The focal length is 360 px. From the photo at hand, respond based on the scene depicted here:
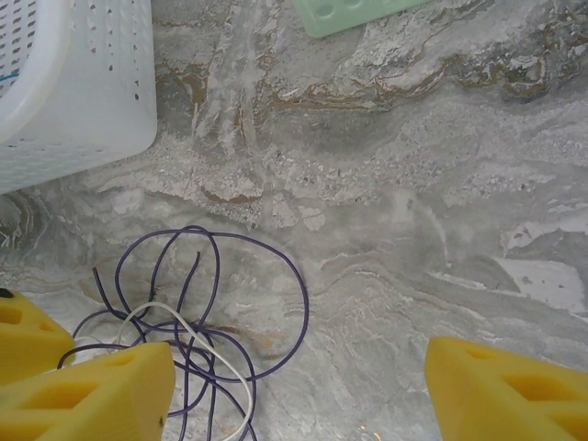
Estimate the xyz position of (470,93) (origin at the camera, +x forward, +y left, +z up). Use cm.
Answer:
(17.8, -8.8, 6.4)

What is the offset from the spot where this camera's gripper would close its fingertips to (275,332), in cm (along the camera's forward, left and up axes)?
(9.4, 1.2, -2.3)

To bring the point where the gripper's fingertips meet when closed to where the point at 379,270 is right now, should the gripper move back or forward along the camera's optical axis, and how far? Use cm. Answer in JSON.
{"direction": "forward", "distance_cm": 8.4}

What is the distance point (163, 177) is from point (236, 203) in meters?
0.06

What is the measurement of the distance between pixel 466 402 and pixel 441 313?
0.10m

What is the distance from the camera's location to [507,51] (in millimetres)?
176

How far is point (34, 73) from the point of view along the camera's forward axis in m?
0.12

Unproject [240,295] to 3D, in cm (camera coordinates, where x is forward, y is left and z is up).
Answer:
(19.7, 3.0, -4.1)

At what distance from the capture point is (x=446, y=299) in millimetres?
166

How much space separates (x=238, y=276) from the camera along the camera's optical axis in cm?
19.9

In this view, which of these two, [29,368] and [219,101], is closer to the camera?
[29,368]

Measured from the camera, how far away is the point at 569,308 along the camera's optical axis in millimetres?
151

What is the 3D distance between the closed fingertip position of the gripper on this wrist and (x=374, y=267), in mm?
94

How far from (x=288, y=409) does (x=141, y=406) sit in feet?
0.39

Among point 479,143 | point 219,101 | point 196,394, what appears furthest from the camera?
point 219,101

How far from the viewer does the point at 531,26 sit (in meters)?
0.17

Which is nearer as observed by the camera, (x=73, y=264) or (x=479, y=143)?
(x=479, y=143)

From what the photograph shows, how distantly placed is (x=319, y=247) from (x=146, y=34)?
0.17 meters

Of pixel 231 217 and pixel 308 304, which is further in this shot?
pixel 231 217

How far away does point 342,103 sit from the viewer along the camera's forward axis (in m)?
0.20

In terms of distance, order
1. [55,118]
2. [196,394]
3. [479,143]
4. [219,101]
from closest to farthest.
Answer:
[55,118], [479,143], [196,394], [219,101]

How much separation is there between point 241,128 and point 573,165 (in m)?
0.17

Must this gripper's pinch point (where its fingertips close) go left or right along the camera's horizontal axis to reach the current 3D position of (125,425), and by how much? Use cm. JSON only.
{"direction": "left", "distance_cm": 3.5}

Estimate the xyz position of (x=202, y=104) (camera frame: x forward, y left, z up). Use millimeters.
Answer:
(227, 59, 74)

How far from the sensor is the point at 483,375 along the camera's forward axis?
0.228 feet

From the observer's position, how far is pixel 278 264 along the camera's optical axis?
19.3cm

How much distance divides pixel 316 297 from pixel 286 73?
0.13 m
